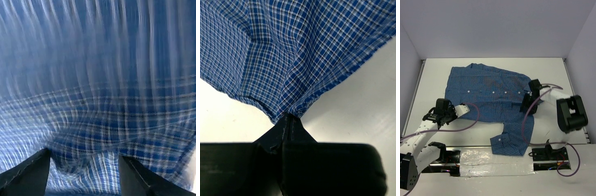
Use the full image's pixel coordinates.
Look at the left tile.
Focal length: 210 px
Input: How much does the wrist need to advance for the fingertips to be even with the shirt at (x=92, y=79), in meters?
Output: 0.010
